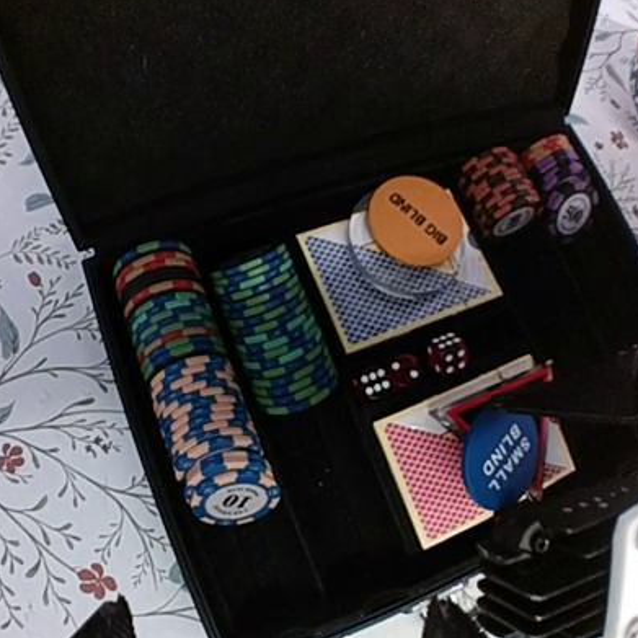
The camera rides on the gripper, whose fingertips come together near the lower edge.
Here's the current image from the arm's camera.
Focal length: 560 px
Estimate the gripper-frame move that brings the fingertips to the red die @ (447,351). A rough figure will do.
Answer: Right: 3 inches, down: 1 inch, forward: 7 inches.
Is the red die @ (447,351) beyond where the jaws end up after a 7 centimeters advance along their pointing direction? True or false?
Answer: True.
